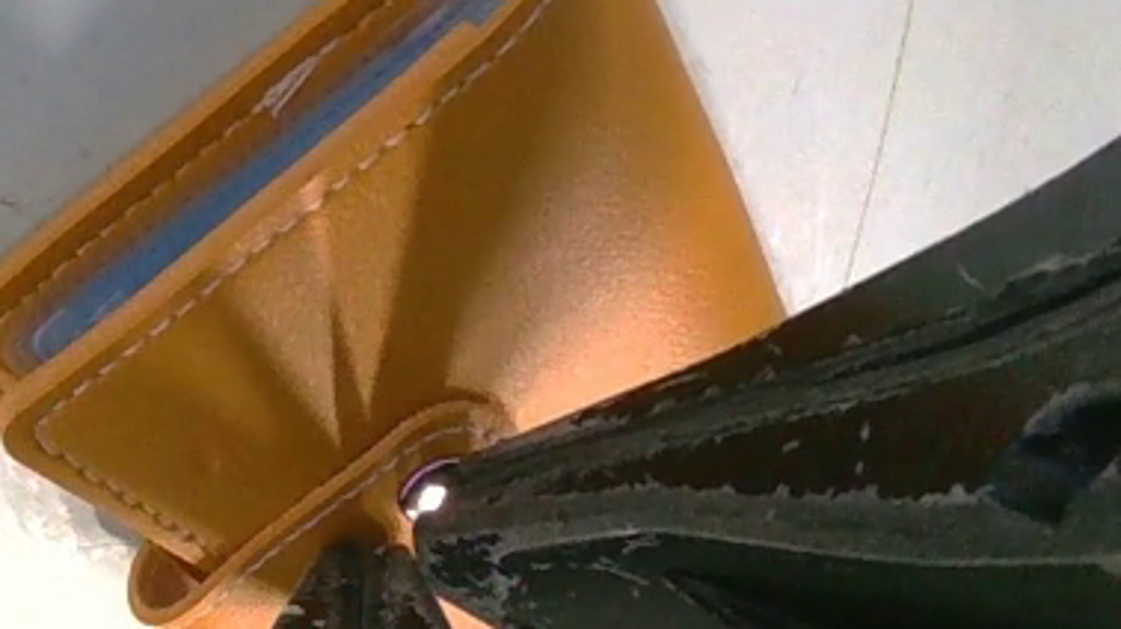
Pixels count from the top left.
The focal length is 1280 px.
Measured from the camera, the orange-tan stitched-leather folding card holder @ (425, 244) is 12.2 cm away.
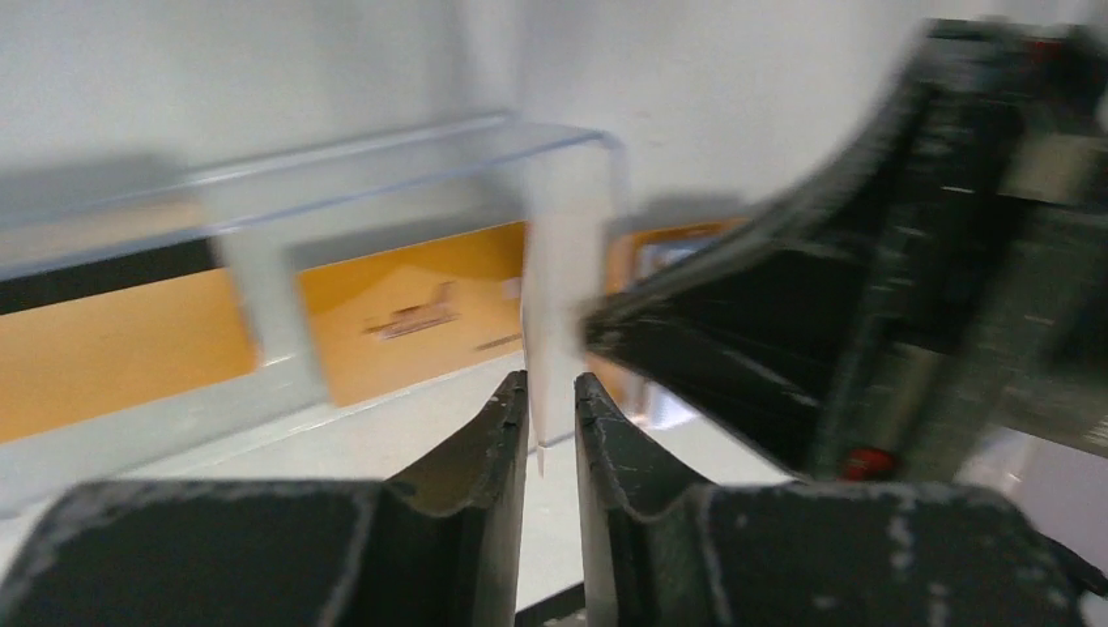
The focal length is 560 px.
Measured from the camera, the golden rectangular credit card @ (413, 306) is 20.6 cm away.
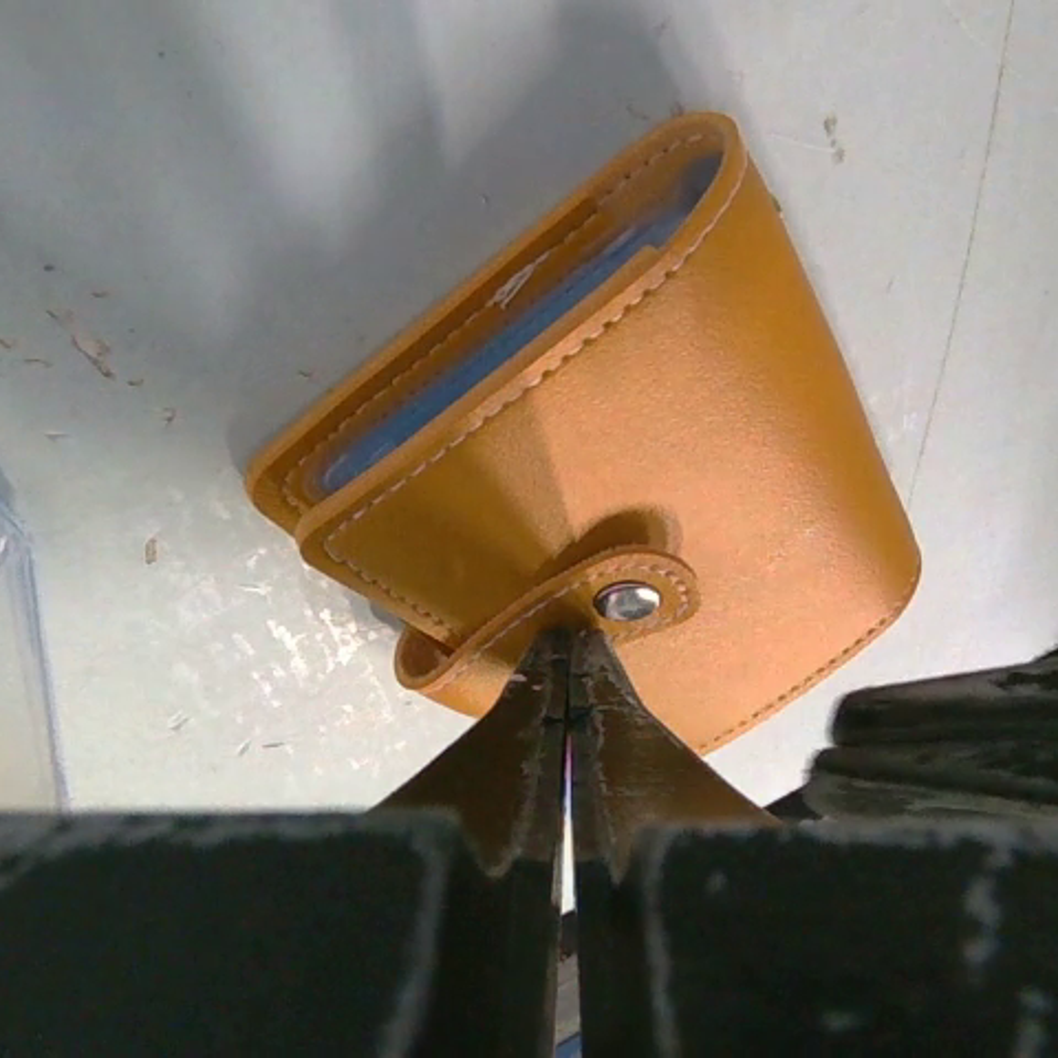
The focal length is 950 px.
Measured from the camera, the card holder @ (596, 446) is 12.5 cm away.
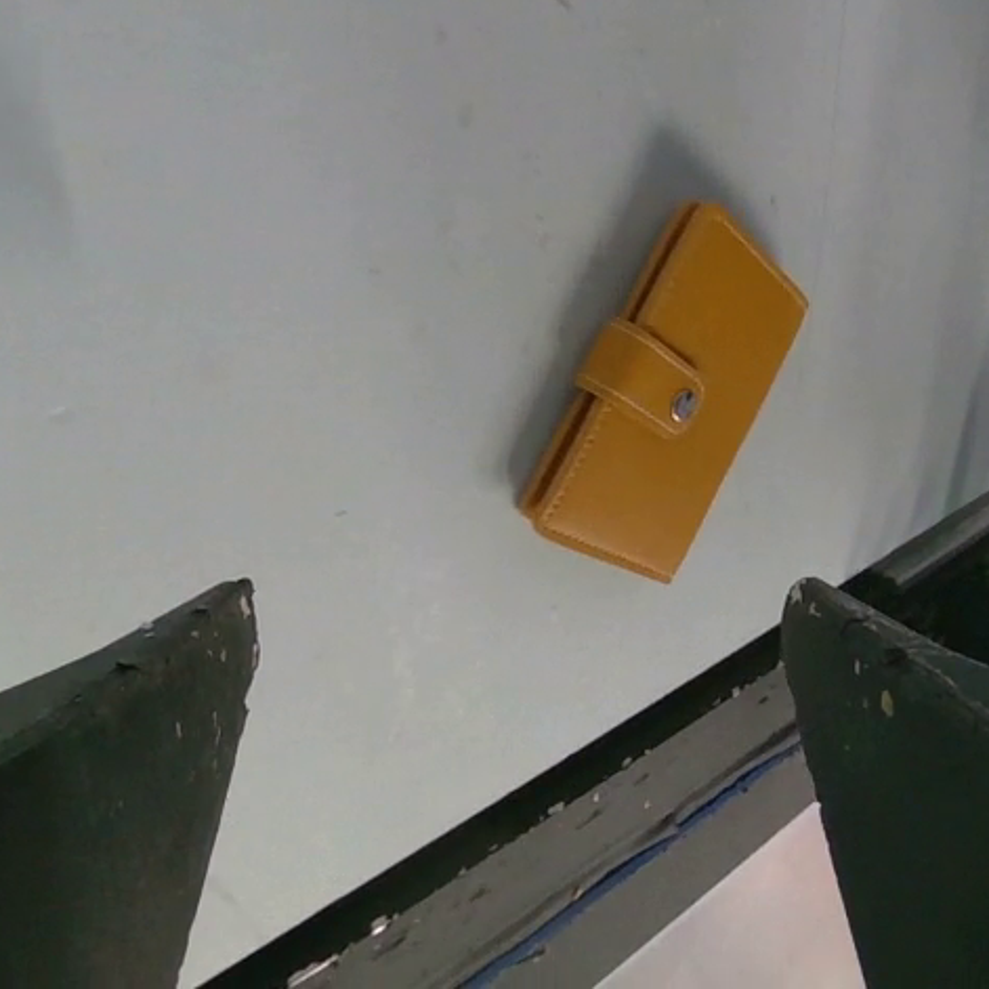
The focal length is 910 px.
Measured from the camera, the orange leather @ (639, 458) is 26.8 cm away.
